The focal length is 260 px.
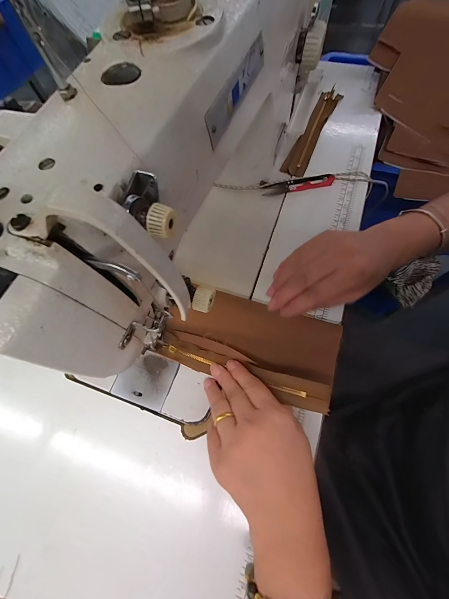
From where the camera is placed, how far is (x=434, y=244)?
280mm

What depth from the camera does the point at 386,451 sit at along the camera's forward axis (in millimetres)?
360

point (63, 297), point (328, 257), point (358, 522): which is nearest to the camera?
point (63, 297)

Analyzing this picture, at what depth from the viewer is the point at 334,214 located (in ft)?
1.202

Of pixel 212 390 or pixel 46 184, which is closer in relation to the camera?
pixel 46 184

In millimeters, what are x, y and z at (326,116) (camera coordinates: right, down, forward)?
(171, -308, 430)

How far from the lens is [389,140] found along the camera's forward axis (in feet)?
1.459

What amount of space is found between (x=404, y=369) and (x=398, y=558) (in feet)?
0.814

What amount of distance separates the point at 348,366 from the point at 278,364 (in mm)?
233

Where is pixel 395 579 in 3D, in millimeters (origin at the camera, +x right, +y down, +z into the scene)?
(207, 339, 310)

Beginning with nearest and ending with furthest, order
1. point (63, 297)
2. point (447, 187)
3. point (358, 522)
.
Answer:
point (63, 297) < point (358, 522) < point (447, 187)

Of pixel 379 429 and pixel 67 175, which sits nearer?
pixel 67 175

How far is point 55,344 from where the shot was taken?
110mm

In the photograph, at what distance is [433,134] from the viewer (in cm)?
43.1

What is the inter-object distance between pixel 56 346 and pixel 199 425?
207mm

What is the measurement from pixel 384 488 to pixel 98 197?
47.6 centimetres

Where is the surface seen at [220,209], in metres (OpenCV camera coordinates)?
(-0.007, -0.134, 0.382)

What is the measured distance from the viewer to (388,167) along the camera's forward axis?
0.471 meters

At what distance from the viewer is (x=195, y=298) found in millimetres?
190

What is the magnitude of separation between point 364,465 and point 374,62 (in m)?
0.653

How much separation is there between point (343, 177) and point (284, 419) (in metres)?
0.356

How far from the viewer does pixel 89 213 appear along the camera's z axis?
0.111 m
